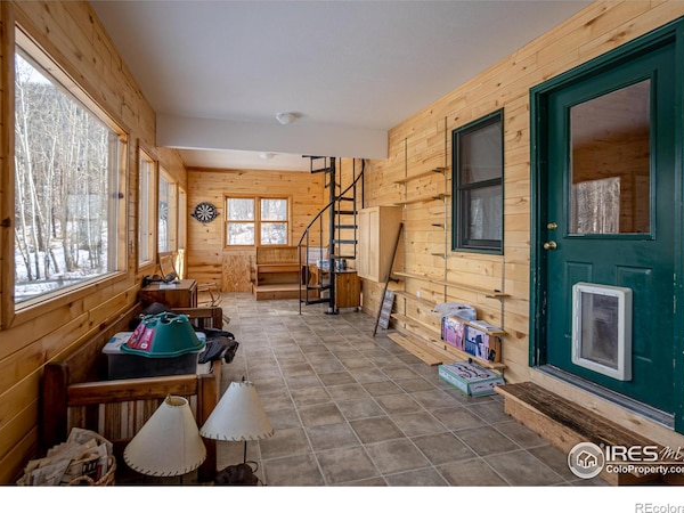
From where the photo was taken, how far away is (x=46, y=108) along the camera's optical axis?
210cm

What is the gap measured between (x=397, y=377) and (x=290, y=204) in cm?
653

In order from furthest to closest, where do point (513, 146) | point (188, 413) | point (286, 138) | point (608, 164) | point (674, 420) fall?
point (286, 138)
point (513, 146)
point (608, 164)
point (674, 420)
point (188, 413)

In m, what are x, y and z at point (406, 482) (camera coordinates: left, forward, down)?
(-0.32, 1.98, 1.11)

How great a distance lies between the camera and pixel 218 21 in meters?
2.71

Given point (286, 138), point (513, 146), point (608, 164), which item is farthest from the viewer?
point (286, 138)

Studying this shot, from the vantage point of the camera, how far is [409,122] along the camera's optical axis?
4998 millimetres

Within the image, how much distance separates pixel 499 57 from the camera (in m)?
3.28

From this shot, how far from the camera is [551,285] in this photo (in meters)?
2.92

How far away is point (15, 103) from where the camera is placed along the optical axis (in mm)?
1717

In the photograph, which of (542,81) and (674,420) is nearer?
(674,420)

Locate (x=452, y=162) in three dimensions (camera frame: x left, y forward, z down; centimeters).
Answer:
(-112, 410, -96)

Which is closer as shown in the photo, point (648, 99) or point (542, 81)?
point (648, 99)

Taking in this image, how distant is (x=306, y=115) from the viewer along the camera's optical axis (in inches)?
193

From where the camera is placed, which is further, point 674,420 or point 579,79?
point 579,79

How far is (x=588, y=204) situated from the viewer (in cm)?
263

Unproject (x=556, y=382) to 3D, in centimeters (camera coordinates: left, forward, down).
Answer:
(-145, 271, 85)

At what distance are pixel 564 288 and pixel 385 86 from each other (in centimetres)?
246

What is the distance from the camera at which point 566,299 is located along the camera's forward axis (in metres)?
2.80

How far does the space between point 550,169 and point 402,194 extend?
2.46 meters

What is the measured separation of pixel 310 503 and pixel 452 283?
2.84 meters

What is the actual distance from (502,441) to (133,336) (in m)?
2.24

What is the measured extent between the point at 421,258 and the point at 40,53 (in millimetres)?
3833
